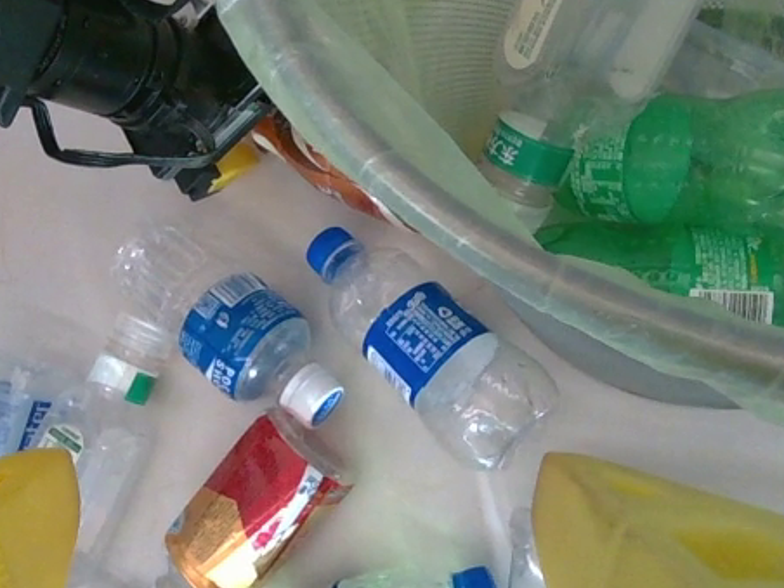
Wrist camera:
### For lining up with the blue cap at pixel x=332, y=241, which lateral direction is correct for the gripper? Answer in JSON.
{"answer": "right"}

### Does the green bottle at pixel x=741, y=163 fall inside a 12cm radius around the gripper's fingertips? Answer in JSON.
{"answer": false}

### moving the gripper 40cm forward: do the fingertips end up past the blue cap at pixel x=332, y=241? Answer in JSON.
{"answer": true}

